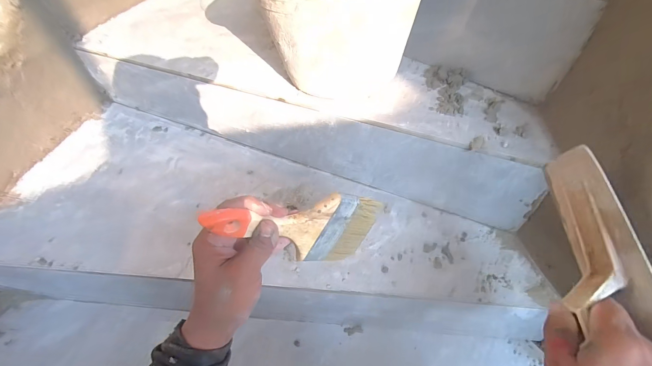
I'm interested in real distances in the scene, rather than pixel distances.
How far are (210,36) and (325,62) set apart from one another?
39.5 centimetres

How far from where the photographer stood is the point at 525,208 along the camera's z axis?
442 millimetres

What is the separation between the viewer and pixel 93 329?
578 millimetres

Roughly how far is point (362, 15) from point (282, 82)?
7.61 inches

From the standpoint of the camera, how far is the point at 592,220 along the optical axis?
0.28 m

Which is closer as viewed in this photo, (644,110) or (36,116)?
(644,110)

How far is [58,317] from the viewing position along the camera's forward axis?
598mm

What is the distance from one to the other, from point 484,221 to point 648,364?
0.992 feet

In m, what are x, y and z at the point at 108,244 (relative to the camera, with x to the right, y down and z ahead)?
(-0.394, 0.112, 0.538)

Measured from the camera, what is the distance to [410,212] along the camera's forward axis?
520 millimetres

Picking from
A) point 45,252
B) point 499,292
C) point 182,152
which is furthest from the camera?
point 182,152

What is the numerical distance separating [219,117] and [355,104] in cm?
31.9

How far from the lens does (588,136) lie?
354 millimetres

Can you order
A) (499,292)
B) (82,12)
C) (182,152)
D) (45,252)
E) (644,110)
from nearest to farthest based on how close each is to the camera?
(644,110), (499,292), (45,252), (182,152), (82,12)

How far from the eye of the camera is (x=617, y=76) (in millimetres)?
322

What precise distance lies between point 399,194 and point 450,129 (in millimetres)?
153

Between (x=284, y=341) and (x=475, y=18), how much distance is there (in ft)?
2.06

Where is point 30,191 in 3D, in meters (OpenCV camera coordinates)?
(-0.605, 0.018, 0.609)

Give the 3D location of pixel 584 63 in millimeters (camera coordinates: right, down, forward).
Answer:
(324, -150, 373)

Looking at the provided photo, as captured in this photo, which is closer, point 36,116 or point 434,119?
point 434,119

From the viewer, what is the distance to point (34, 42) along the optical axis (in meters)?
0.65

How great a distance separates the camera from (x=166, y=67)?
0.61m
